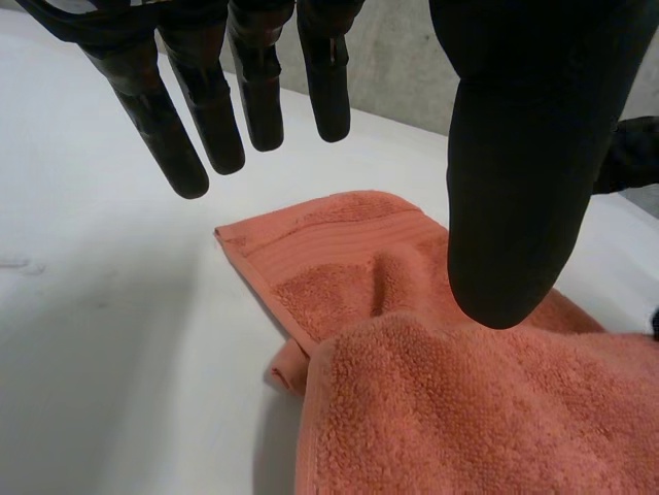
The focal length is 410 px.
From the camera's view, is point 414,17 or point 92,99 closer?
point 92,99

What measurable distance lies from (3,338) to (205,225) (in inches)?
5.25

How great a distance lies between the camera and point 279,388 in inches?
7.51

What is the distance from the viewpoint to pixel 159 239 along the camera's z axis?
0.820ft

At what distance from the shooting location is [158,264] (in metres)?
0.23

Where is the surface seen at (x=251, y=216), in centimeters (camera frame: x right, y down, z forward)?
(-6.0, -2.6, 30.6)

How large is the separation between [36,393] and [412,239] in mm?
245

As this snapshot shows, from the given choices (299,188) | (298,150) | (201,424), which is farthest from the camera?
(298,150)

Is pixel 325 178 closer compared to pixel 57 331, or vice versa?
pixel 57 331

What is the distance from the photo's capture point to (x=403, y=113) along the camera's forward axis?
777 millimetres

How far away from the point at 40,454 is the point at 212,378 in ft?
0.21

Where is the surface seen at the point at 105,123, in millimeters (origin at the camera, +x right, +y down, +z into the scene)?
(-202, -115, 361)

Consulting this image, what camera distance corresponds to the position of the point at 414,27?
69.1 centimetres

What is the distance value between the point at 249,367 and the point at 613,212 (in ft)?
2.48

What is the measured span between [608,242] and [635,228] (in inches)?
7.35

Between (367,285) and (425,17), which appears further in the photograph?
(425,17)

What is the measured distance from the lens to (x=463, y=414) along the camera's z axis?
14.6cm

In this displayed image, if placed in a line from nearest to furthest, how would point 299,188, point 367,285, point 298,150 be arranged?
point 367,285 < point 299,188 < point 298,150

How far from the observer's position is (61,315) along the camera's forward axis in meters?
0.18

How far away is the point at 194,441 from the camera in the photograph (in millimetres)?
158

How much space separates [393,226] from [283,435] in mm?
185

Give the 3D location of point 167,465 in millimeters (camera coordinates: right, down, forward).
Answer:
(-60, 79, 148)

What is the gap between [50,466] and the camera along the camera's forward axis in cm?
13.6
